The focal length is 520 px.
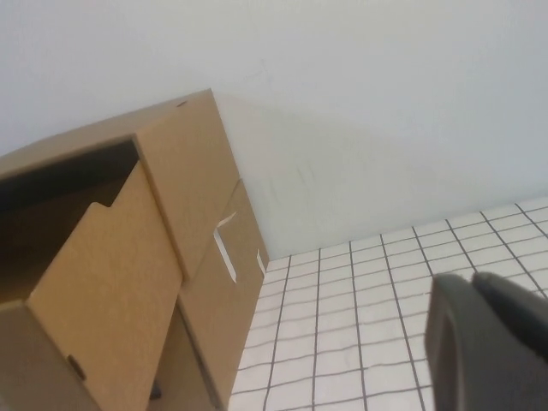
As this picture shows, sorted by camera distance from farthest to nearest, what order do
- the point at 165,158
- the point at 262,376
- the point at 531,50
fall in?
1. the point at 531,50
2. the point at 262,376
3. the point at 165,158

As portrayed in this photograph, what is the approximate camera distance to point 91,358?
0.297m

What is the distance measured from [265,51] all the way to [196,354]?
1.327 feet

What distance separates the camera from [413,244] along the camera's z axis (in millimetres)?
700

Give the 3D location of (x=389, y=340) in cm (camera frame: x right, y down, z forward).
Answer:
(12.3, 13.0, 52.4)

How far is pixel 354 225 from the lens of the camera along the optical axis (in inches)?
30.32

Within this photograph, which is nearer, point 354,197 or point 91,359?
point 91,359

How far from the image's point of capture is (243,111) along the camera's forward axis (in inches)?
28.27

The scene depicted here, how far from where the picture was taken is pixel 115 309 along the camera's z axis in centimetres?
33.2

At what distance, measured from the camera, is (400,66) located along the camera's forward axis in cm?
67.5

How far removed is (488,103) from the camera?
683 millimetres

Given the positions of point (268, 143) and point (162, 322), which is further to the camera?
point (268, 143)

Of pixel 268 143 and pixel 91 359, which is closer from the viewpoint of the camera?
pixel 91 359

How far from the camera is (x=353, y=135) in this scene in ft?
2.354

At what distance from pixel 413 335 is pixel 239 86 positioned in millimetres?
393

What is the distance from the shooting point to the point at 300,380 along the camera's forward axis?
1.666ft

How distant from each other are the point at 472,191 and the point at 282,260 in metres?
0.290

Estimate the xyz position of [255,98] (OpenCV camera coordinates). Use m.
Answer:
(-0.016, -0.155, 0.709)

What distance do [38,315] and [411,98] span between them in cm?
56.4

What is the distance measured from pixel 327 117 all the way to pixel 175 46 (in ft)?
0.735

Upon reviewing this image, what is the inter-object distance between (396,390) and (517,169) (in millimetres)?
407

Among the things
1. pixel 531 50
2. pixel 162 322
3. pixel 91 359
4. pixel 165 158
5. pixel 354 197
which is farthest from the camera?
pixel 354 197

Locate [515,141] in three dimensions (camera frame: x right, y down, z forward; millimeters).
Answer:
(333, -94, 700)
